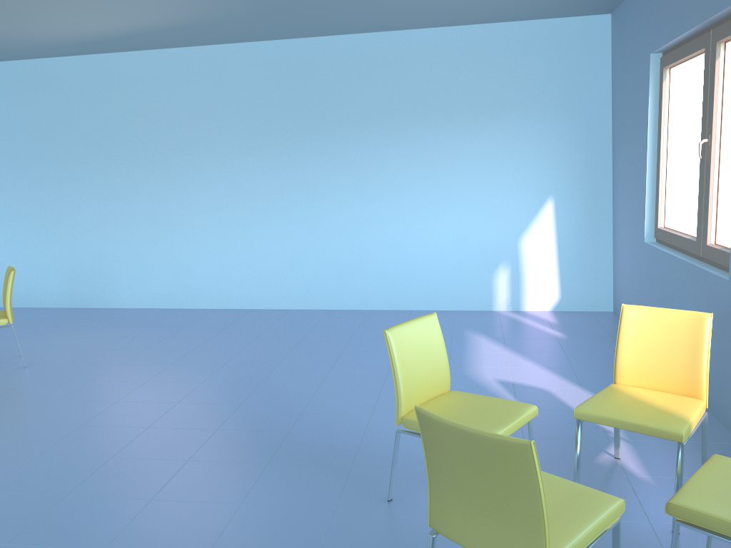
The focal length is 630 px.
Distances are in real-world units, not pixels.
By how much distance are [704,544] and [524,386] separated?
1.61 m

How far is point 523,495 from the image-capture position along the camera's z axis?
1473 mm

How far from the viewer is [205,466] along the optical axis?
289 cm

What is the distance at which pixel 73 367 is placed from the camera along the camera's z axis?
4486mm

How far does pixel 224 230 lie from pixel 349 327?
170cm

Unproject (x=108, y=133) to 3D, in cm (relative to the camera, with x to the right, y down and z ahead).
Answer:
(-249, -137, 615)

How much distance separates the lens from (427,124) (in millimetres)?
5630

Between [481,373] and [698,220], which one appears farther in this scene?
[481,373]

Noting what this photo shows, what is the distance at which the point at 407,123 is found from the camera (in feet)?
18.6

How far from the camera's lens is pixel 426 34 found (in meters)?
5.60

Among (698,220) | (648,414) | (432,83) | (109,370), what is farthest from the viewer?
(432,83)

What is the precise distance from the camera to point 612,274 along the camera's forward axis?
543cm

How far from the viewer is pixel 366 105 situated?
5712 mm

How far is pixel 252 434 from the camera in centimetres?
321

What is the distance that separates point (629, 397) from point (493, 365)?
5.41 ft

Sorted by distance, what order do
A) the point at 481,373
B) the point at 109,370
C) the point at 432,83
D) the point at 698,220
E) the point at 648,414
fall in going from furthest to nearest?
the point at 432,83 → the point at 109,370 → the point at 481,373 → the point at 698,220 → the point at 648,414

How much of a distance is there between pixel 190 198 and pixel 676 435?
4956 mm

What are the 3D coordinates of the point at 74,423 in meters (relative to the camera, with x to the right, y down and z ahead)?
(-1.59, 0.82, 3.46)

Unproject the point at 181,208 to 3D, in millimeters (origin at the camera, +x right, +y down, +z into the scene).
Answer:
(-1779, -632, 6126)

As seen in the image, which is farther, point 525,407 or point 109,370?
point 109,370

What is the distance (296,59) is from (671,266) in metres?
3.70

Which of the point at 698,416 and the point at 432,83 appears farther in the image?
the point at 432,83

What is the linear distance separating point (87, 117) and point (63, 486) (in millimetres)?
4434
